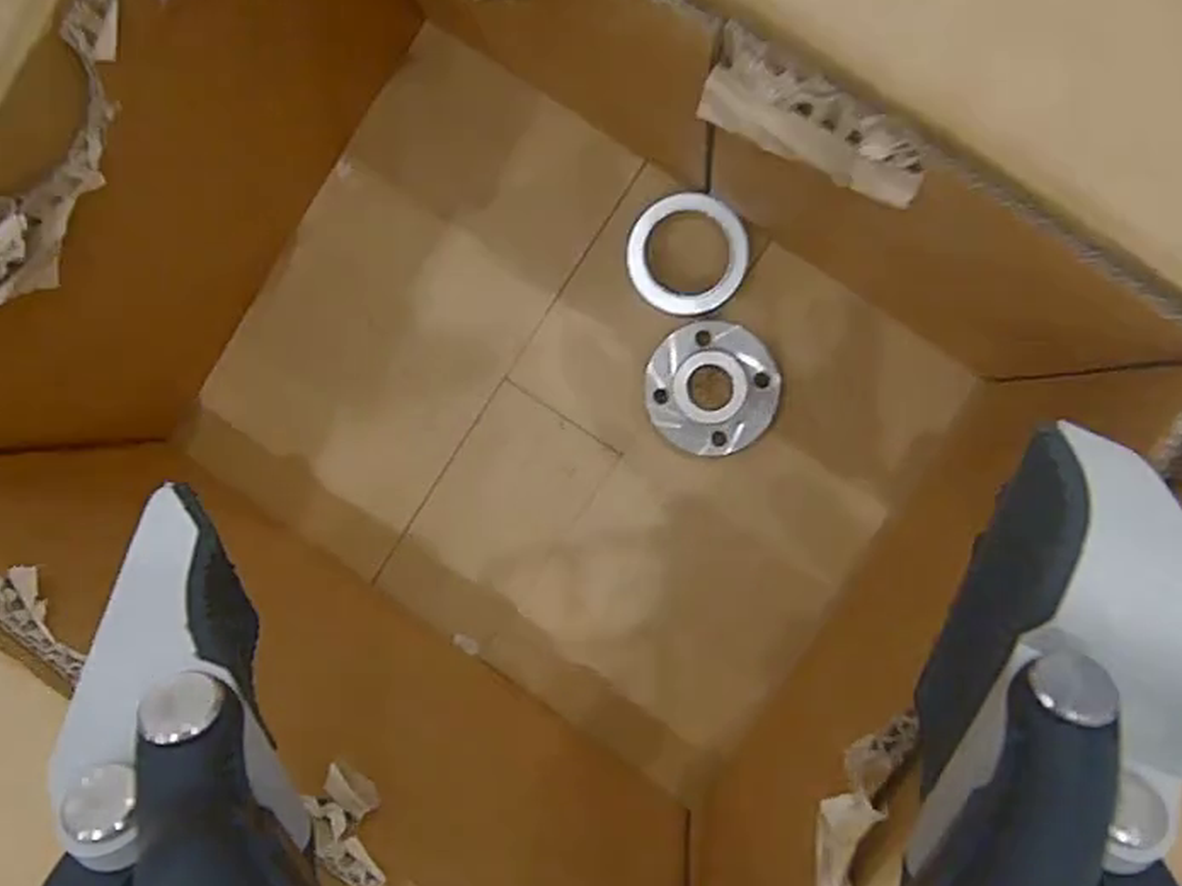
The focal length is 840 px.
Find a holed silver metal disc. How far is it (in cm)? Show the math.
Pixel: (709, 379)
Edges: (713, 319), (713, 455)
Size in pixels = 455 - 319 = 136 px
Actual size: about 5.6 cm
Depth = focal length * actual size / size in pixels = 840 * 5.6 / 136 = 34.6 cm
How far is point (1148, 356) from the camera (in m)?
0.212
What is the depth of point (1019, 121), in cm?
18.0
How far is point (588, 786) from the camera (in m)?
0.323
